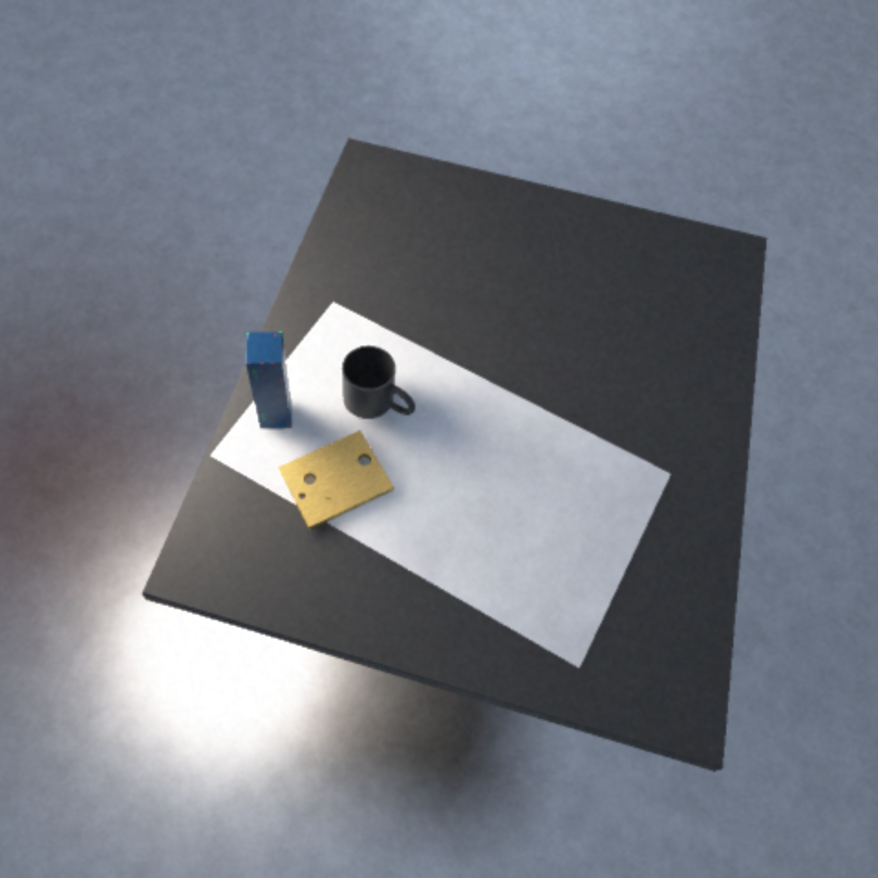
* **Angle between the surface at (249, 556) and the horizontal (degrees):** 0
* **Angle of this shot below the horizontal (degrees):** 61
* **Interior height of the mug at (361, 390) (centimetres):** 7
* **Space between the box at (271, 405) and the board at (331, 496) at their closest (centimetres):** 5
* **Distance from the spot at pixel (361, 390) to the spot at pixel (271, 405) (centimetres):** 12
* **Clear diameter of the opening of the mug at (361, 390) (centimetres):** 7
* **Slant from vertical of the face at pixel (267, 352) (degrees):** 90
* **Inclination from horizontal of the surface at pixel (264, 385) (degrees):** 90
